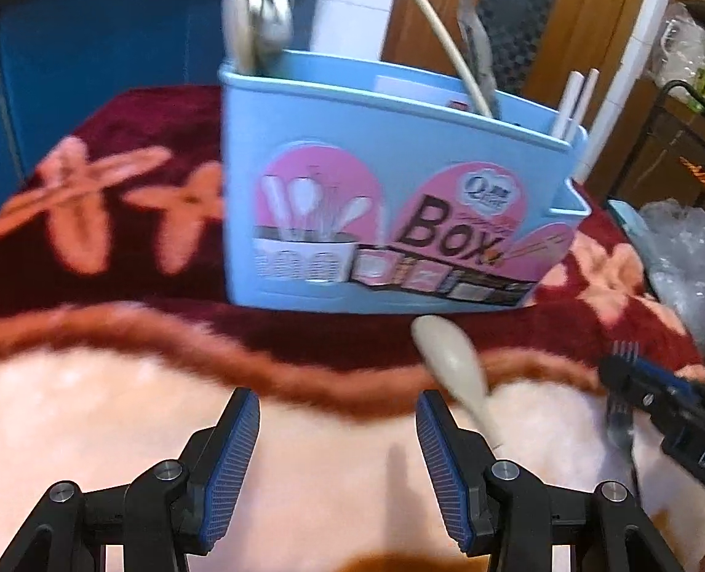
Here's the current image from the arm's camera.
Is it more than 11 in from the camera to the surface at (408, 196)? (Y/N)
N
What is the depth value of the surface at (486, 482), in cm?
7.3 cm or so.
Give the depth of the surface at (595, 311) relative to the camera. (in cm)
23.9 cm from the camera.
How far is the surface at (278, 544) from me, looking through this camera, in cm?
Depth: 11.4 cm.
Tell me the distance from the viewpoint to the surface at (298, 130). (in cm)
About 12.5 cm from the camera.
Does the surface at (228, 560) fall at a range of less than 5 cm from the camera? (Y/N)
N
